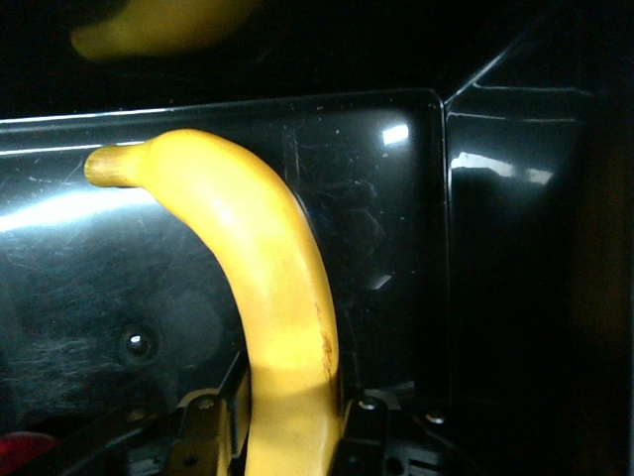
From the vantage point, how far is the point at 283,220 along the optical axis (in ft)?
0.453

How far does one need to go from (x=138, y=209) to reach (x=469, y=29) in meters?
0.150

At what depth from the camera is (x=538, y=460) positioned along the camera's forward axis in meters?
0.121

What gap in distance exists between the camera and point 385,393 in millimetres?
184

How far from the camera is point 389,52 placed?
135 millimetres

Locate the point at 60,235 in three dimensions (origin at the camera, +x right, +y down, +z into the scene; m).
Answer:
(-0.120, -0.003, 0.176)

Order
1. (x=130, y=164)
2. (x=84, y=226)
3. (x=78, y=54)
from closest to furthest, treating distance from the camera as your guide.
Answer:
(x=78, y=54) < (x=130, y=164) < (x=84, y=226)

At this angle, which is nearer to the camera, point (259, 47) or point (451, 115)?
point (259, 47)

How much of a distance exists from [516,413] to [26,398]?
219 millimetres

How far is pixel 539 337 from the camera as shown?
116 mm

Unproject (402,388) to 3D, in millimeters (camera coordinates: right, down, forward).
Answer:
(40, 70, 184)

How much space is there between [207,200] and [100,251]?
3.02 inches

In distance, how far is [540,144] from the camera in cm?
10.9

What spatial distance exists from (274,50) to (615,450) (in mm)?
145

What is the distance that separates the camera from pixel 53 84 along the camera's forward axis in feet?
0.458

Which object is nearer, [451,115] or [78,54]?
[78,54]

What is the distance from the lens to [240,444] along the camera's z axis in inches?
5.10

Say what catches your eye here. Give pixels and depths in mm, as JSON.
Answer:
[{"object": "glossy box floor", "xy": [396, 198], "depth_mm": 173}, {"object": "banana", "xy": [268, 269], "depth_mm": 135}]
